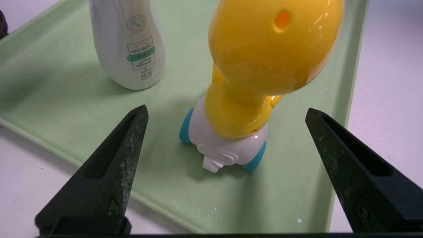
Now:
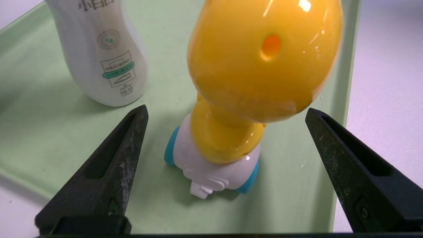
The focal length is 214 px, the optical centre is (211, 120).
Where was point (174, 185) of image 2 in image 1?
[187, 162]
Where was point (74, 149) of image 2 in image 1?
[98, 125]
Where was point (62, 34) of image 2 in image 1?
[96, 18]
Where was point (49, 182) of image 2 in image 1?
[77, 152]
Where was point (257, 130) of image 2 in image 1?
[266, 110]
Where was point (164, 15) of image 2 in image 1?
[180, 9]
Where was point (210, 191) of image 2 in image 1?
[221, 165]
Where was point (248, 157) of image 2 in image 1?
[256, 136]
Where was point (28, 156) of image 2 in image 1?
[57, 130]
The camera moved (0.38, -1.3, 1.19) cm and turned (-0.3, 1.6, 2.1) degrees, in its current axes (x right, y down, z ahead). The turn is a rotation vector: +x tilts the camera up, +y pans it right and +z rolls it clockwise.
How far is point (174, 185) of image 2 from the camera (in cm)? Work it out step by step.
Same point in image 1: (187, 162)
Lens distortion: small
Without the rotation = (187, 162) rotated by (0.3, -1.6, -2.1) degrees = (182, 162)
Shift in y = 162 - 185 = -23 px
Pixels from centre = 162 - 120 = 42 px
Depth = (focal length * move down - pixels from centre * move ahead) / shift = (214 * (-1.3) - 42 * 1.19) / (-23) = (-278.2 - 49.98) / (-23) = -328.18 / (-23) = 14.3 cm
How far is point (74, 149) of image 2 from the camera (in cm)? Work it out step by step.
Same point in image 1: (98, 125)
Lens distortion: small
Without the rotation = (98, 125) rotated by (0.3, -1.6, -2.1) degrees = (91, 128)
Shift in y = 128 - 149 = -21 px
Pixels from centre = 128 - 120 = 8 px
Depth = (focal length * move down - pixels from centre * move ahead) / shift = (214 * (-1.3) - 8 * 1.19) / (-21) = (-278.2 - 9.52) / (-21) = -287.72 / (-21) = 13.7 cm
